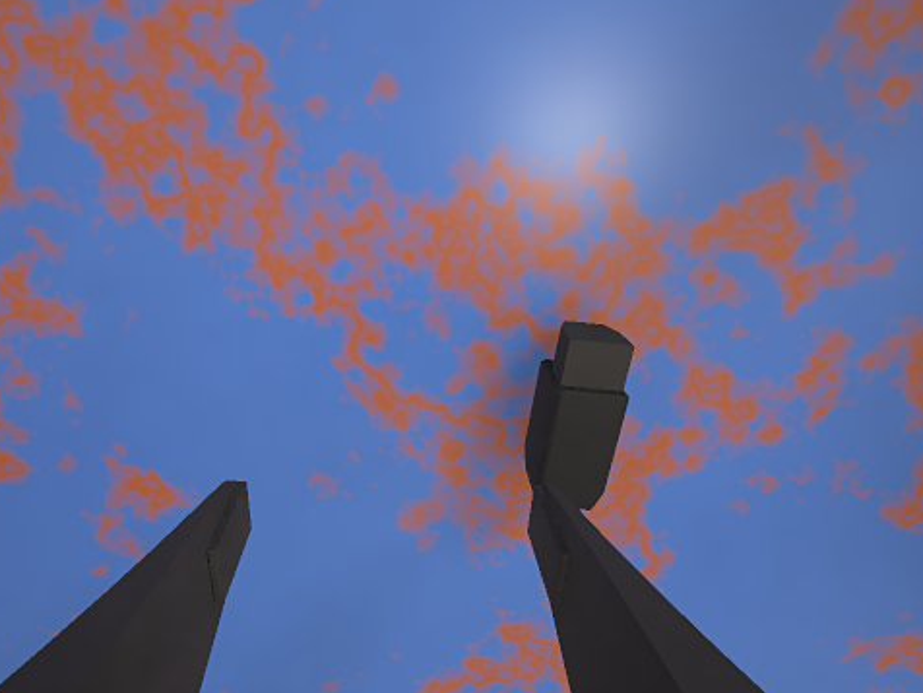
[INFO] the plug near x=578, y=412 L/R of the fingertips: right
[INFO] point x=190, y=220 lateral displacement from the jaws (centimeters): left by 4.7
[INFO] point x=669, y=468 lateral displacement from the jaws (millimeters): right by 76
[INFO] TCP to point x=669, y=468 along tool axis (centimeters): 2.7
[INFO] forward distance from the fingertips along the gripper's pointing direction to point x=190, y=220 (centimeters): 3.5
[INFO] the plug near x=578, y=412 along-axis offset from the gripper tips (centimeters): 0.9
